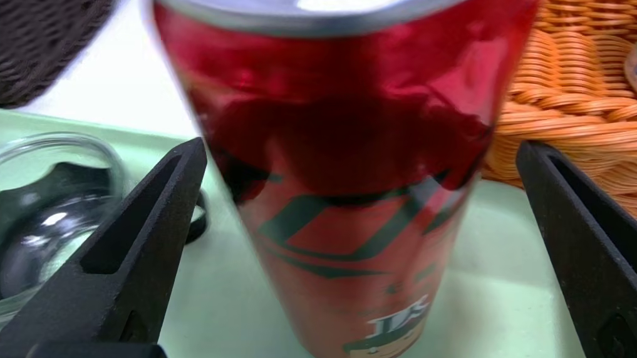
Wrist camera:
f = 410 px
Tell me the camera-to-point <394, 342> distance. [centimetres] 12.8
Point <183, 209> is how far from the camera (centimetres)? 10.3
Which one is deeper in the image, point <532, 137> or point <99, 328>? point <532, 137>
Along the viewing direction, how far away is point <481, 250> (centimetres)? 18.3
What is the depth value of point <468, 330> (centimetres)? 16.3
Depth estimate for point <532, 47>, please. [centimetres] 24.2
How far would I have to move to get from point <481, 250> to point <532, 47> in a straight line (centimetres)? 13.9
